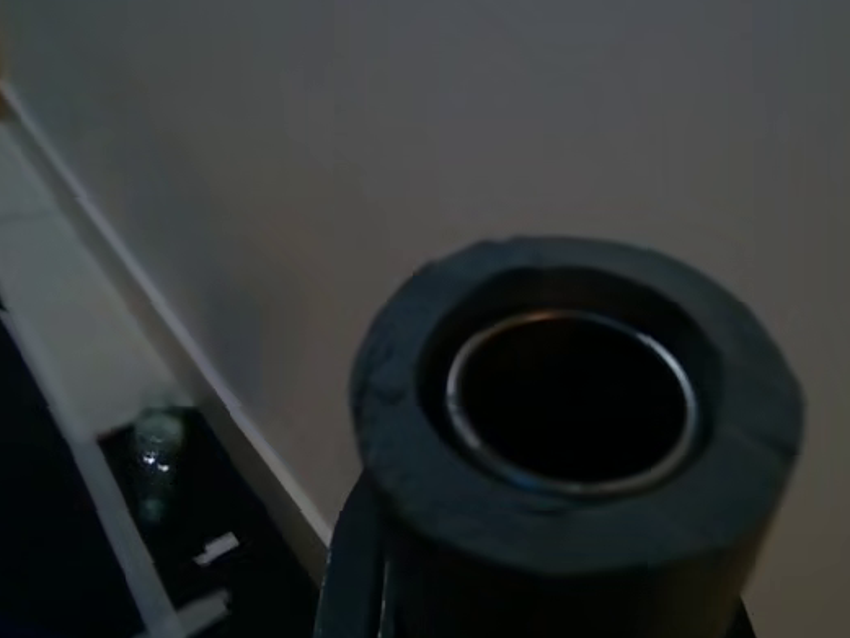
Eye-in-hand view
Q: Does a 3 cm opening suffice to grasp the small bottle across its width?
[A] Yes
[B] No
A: B
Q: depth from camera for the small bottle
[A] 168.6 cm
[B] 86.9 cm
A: B
